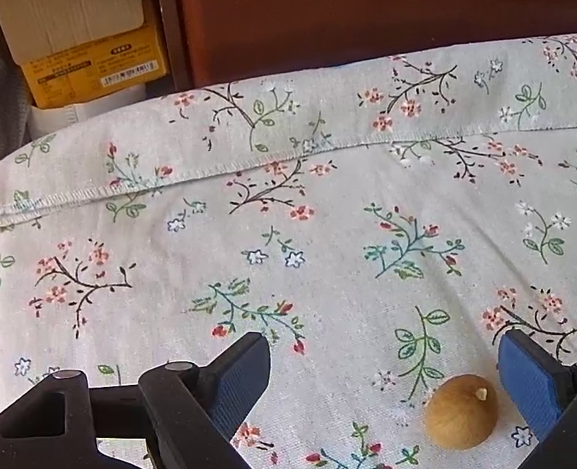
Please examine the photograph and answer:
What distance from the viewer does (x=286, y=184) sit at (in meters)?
0.28

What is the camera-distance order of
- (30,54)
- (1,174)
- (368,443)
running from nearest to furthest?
(368,443), (1,174), (30,54)

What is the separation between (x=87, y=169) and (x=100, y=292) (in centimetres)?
7.3

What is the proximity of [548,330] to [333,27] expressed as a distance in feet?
0.66

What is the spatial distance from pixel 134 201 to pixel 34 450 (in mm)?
214

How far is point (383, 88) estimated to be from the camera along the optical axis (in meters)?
0.27

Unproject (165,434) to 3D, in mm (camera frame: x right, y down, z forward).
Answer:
(-21, 32, 77)

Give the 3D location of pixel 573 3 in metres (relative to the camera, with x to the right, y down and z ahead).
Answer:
(0.190, -0.160, 0.288)

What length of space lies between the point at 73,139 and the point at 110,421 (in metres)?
0.22

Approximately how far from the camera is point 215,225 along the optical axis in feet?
0.85

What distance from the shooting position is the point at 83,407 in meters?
0.09

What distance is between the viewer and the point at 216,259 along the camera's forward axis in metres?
0.25

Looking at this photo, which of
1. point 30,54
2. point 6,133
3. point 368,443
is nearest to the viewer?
point 368,443

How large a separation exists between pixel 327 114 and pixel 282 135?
28 mm

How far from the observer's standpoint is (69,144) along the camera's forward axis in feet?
0.89

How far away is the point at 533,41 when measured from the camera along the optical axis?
286 millimetres

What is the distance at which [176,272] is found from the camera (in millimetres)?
243

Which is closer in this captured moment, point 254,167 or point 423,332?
point 423,332

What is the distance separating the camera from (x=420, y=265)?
23.4 centimetres

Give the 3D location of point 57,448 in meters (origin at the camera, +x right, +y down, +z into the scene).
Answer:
(-0.038, 0.033, 0.071)

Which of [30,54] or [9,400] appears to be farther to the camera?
[30,54]

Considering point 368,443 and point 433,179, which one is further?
point 433,179

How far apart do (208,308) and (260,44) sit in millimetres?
153
